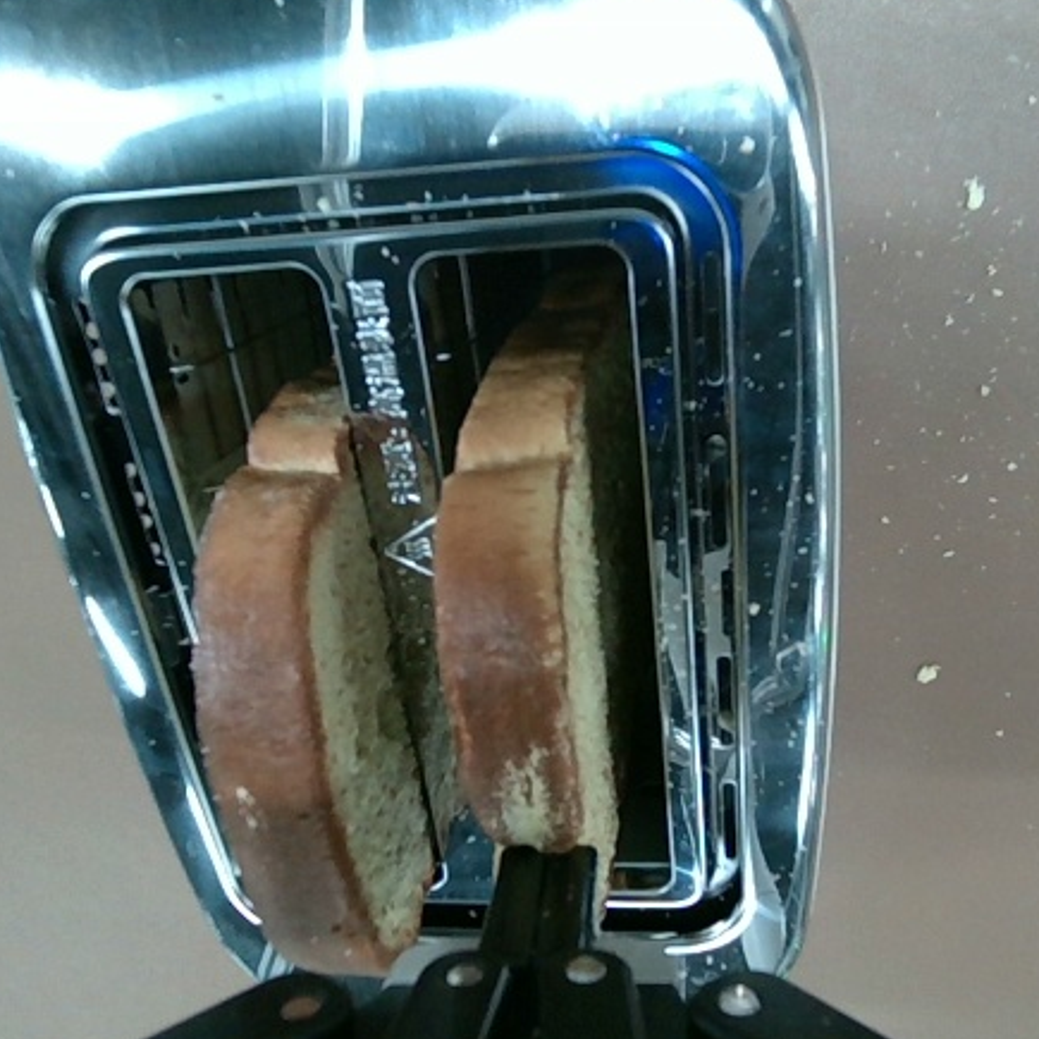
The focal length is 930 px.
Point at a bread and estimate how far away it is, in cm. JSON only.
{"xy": [297, 698], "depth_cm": 13.6}
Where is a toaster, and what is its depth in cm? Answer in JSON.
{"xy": [232, 180], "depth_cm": 14.4}
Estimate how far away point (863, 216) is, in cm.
30.6
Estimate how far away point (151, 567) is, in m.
0.181
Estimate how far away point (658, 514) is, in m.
0.164
